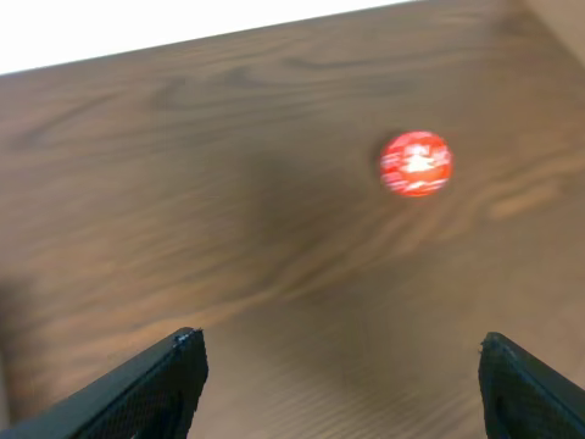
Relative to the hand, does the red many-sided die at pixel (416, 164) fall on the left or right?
Right
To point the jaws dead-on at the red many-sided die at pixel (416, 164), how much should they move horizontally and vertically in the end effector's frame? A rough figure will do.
Right: 7 cm, then down: 4 cm
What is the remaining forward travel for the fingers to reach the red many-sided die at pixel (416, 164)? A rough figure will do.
30 cm
